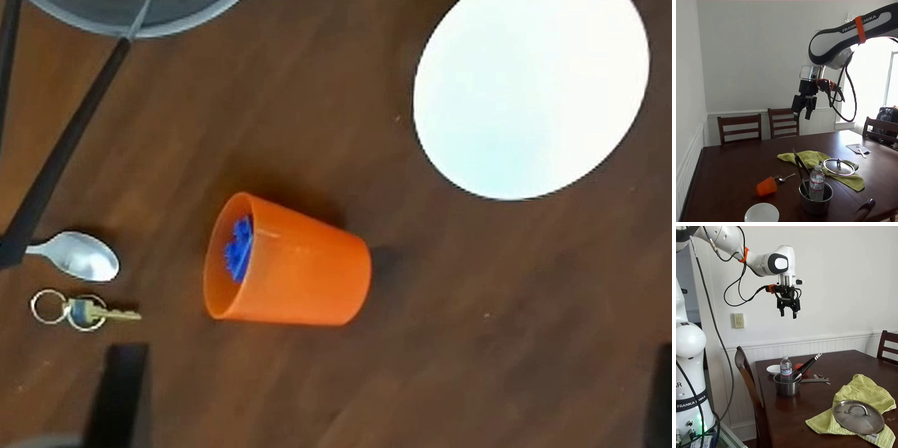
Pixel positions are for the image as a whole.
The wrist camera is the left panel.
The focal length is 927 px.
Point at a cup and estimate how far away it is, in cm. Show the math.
Position in the image: (307, 264)
Edge pixels: (205, 254), (371, 267)
Apparent size = √((371 - 205)² + (267 - 254)²) = 167 px
Actual size ≈ 10.3 cm
Depth = focal length · actual size / apparent size = 927 · 10.3 / 167 = 57.2 cm
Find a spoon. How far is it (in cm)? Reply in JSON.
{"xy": [79, 255], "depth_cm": 56.8}
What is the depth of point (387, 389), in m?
0.66
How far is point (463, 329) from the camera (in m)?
0.64
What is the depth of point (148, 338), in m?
0.62
